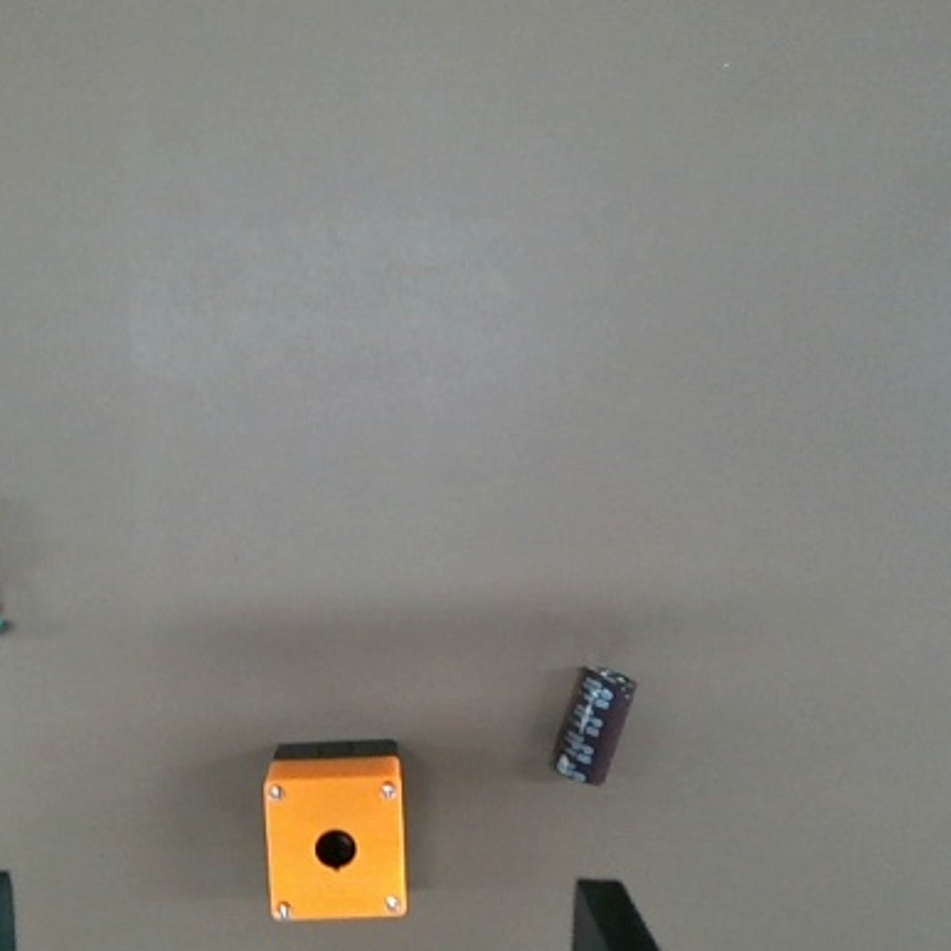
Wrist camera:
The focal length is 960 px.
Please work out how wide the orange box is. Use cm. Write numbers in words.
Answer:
seven centimetres
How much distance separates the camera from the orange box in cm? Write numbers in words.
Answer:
fifty centimetres
